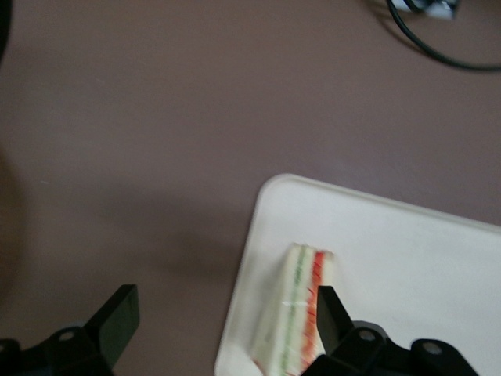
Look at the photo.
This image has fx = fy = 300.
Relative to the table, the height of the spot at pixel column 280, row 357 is 8.3 centimetres.
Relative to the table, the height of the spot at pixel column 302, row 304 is 5.4 centimetres.
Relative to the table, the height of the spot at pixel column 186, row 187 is 0.0 centimetres.
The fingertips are 19.6 centimetres off the table.
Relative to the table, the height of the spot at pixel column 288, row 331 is 7.4 centimetres.
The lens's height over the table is 36.0 centimetres.
